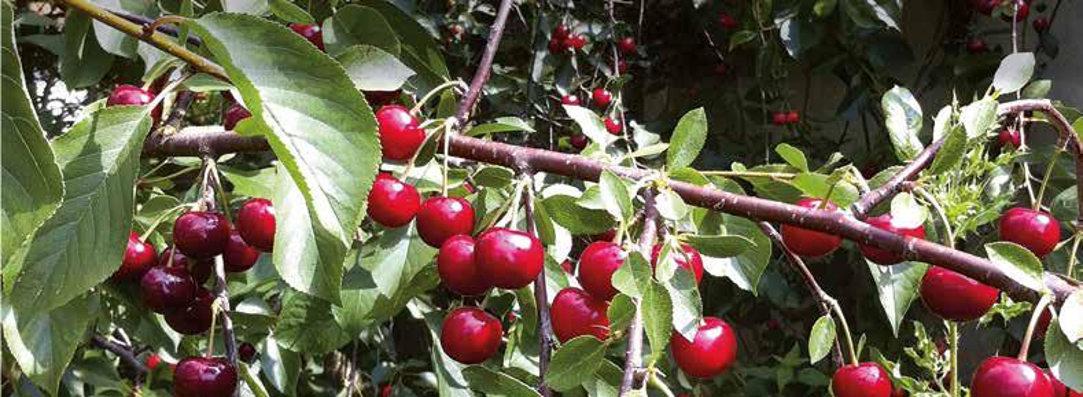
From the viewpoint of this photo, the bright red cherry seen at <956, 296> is 0.456 m away.
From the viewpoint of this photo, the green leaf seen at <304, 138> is 0.374 m away.
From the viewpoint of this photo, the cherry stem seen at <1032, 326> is 0.404 m away.
